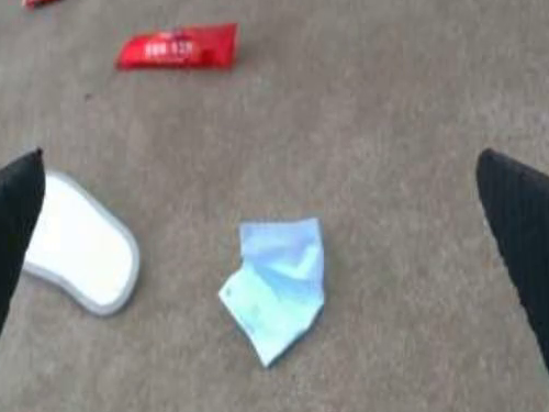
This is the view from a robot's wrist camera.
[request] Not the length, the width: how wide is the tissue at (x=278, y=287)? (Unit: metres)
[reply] 0.110 metres
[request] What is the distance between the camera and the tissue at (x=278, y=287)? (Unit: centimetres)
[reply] 53.0 centimetres
